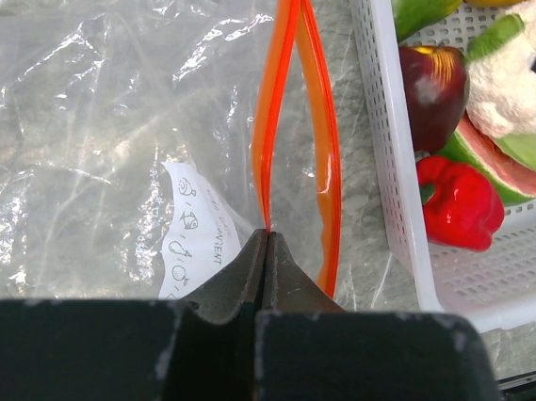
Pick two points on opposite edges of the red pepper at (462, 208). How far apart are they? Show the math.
Real span ≈ 7.2 cm
Opposite edges: (456, 162), (469, 249)
Apparent span = sqrt((469 - 456)^2 + (249 - 162)^2) = 88 px
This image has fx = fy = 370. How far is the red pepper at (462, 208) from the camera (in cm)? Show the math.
Distance = focal length * real span / apparent span = 370 * 7.2 / 88 = 30.3 cm
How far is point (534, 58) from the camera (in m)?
0.288
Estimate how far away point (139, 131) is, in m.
0.293
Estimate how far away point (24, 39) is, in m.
0.269
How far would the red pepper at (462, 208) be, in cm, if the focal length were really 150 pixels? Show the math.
Distance = focal length * real span / apparent span = 150 * 7.2 / 88 = 12.3 cm
